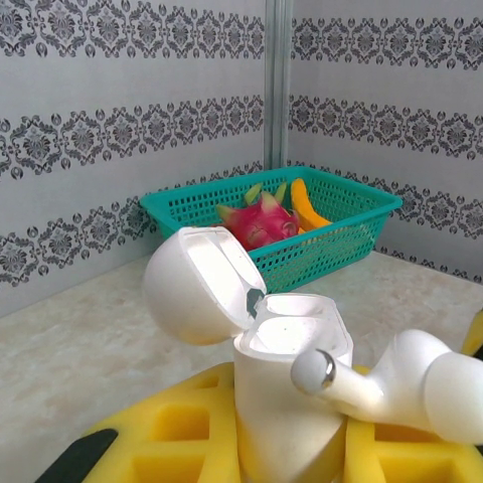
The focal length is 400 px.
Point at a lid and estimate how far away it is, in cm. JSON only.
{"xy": [196, 288], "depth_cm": 6.1}
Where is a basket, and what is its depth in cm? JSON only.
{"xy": [327, 242], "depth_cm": 56.0}
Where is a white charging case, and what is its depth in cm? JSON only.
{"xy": [285, 371], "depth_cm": 6.2}
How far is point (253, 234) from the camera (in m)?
0.575
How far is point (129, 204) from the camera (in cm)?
60.8
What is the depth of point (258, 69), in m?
0.755
